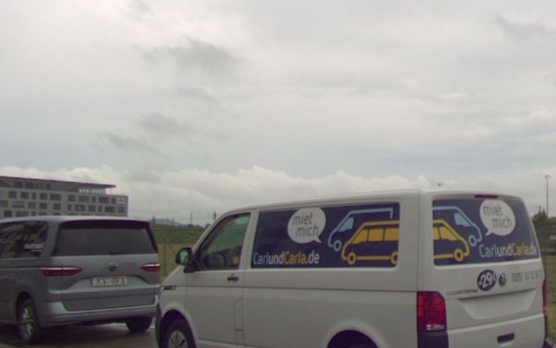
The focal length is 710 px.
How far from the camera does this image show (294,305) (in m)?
6.55

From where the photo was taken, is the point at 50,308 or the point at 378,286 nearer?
the point at 378,286

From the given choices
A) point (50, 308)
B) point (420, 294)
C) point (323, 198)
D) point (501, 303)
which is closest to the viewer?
point (420, 294)

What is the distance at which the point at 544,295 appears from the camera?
6240 mm

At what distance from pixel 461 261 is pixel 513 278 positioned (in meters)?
0.67

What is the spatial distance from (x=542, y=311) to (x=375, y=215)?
1.80m

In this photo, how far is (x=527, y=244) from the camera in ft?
20.4

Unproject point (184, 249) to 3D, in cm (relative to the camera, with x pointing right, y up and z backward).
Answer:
(-97, -80, -802)

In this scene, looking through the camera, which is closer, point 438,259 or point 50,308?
point 438,259

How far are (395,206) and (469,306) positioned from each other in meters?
1.00

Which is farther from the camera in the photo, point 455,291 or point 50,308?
point 50,308

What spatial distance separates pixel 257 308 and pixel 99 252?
17.0 ft

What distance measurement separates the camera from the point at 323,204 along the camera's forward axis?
6564 mm

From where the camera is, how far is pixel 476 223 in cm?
577

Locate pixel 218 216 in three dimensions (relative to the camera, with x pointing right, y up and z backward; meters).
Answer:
(-0.60, -0.45, -7.96)

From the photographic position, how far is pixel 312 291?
6.39m

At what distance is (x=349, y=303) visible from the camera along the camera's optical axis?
5977 millimetres

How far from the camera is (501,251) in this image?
19.3 ft

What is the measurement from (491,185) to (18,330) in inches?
325

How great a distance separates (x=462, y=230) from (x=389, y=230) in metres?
0.60

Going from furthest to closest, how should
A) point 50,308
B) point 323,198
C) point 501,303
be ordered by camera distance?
point 50,308, point 323,198, point 501,303

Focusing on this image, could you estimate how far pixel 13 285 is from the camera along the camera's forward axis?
1173cm

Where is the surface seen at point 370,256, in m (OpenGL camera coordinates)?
(0.78, -0.67, -5.92)
